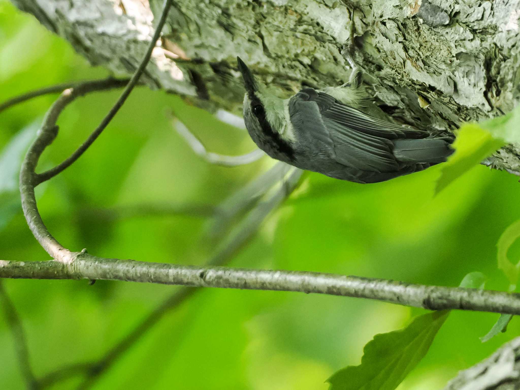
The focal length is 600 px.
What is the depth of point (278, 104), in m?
0.32
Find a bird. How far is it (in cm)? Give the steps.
Position in the image: (336, 133)
Edge pixels: (243, 108), (445, 160)
Apparent size = sqrt((445 - 243)^2 + (160 - 108)^2) = 209 px
Actual size ≈ 10.4 cm
Distance from the camera = focal length * actual size / apparent size = 600 * 10.4 / 209 = 29.9 cm
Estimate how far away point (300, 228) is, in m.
0.39
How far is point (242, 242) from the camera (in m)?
0.42
